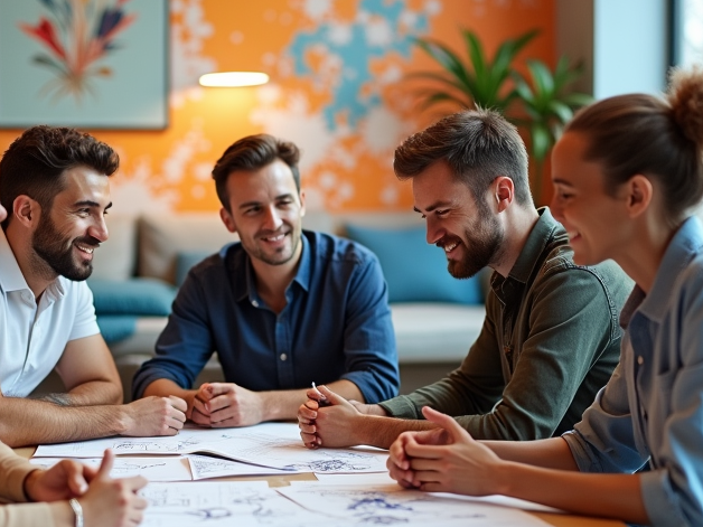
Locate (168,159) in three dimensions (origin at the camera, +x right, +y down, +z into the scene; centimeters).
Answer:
(-93, -53, 559)

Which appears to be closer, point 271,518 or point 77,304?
point 271,518

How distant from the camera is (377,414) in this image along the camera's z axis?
2125 mm

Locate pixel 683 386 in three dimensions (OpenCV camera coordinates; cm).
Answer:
(42, 16, 144)

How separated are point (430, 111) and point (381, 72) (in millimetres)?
324

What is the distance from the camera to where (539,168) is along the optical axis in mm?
5377

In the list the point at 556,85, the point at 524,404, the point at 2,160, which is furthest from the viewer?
the point at 556,85

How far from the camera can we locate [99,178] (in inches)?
95.6

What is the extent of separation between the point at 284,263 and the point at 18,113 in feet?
10.8

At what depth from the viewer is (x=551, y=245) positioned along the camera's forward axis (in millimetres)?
2122

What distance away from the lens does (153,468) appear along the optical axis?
5.89 feet

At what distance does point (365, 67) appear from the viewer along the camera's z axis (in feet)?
18.6

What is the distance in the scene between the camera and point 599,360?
2064 mm

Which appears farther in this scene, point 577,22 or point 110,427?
point 577,22

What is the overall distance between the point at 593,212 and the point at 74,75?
14.3 ft

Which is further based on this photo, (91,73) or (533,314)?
(91,73)

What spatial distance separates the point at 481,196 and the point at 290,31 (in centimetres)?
365

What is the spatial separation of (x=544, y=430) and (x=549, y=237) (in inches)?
15.5

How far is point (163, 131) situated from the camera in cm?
557

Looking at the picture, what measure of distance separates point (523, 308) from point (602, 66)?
11.4ft

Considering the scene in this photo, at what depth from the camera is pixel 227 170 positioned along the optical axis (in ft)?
8.69

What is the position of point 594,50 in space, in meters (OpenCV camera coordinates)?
(1.14, -1.00, 5.31)

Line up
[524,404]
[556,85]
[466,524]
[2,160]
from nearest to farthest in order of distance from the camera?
[466,524], [524,404], [2,160], [556,85]
